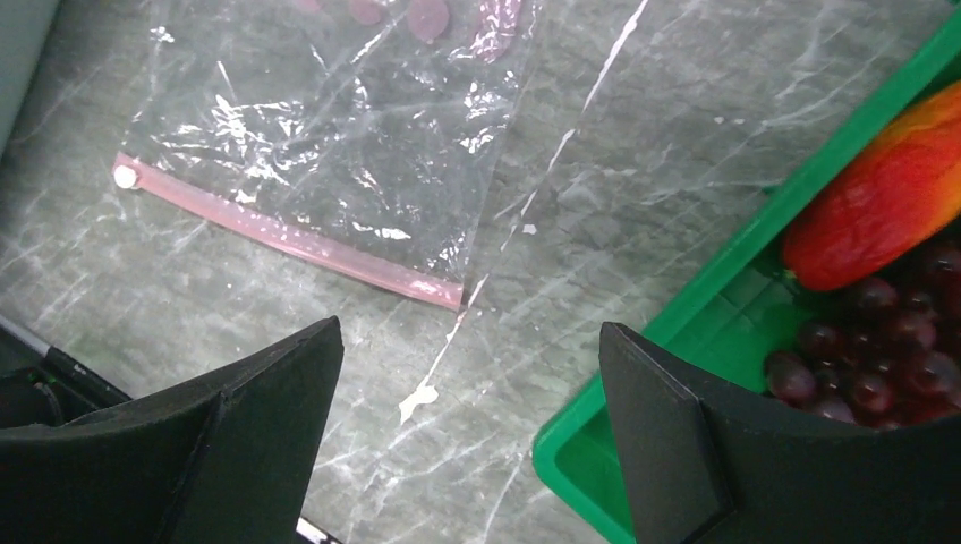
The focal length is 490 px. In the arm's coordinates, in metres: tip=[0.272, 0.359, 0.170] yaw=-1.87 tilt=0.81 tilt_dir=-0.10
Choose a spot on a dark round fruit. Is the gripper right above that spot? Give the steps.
Dark round fruit: at (929, 373)
Spot straight below the gripper: (531, 281)
Offset right in the picture ≈ 0.177 m
Offset up in the picture ≈ -0.029 m
Picture right, in the arm's axes = (cos(yaw), sin(yaw)) = (cos(-1.87), sin(-1.87)) = (-0.295, -0.956)
Picture up, in the arm's axes = (-sin(yaw), cos(yaw)) = (0.956, -0.295)
Move = offset right × picture right + offset up × picture up = 0.177 × (-0.295, -0.956) + (-0.029) × (0.956, -0.295) = (-0.080, -0.161) m
Goal = tip + move = (0.272, 0.359) + (-0.080, -0.161) = (0.192, 0.198) m
Distance to move = √((-0.080)² + (-0.161)²) = 0.180 m
Lined up (within 0.02 m)? 0.180 ≥ 0.02, so no
